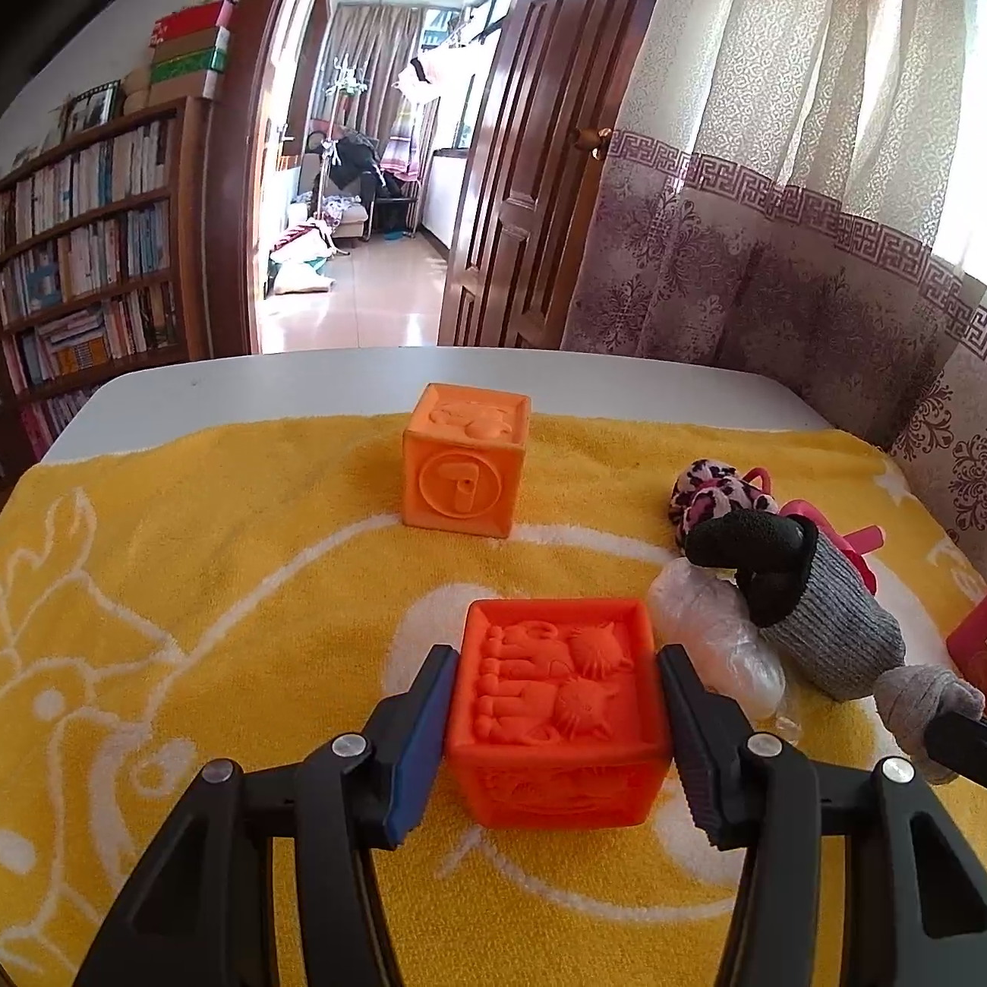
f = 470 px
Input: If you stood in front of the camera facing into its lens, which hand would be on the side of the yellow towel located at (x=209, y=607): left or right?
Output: right
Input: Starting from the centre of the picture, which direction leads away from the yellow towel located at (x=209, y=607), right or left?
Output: right
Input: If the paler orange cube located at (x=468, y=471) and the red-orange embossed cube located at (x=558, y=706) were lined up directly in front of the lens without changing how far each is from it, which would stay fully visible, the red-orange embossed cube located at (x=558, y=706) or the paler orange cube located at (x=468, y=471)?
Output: the red-orange embossed cube
